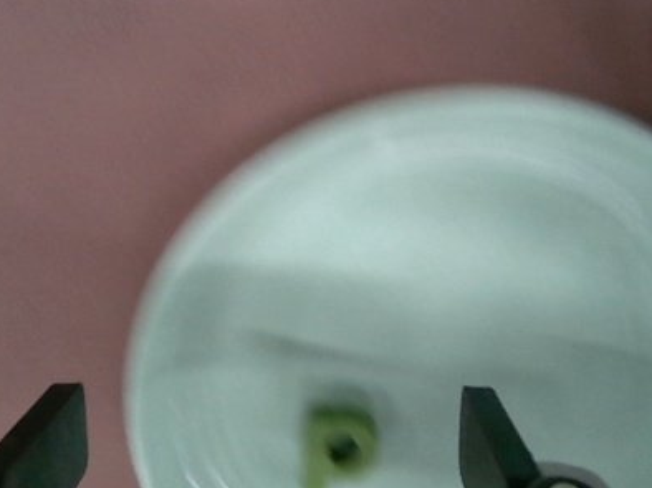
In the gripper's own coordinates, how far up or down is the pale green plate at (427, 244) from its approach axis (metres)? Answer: 0.040 metres up.
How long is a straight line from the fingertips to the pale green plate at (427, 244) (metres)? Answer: 0.071 metres.
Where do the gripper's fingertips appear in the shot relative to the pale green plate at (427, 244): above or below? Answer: Below.
